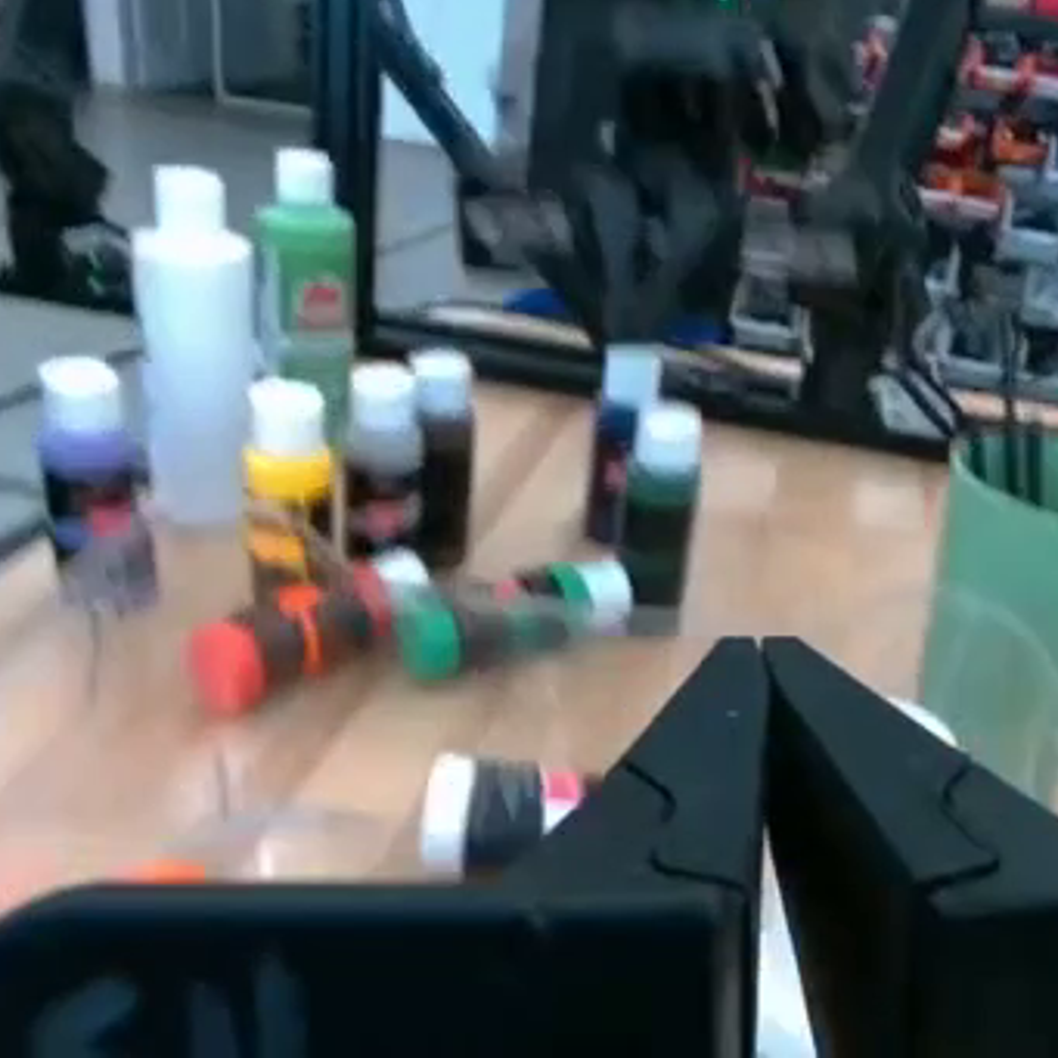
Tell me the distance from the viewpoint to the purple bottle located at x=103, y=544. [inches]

16.0

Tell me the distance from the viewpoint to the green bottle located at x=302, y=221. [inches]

20.3

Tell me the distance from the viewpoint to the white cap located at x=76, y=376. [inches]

15.3

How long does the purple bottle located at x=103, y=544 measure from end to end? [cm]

10.4

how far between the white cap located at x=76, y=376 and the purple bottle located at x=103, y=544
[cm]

6.8

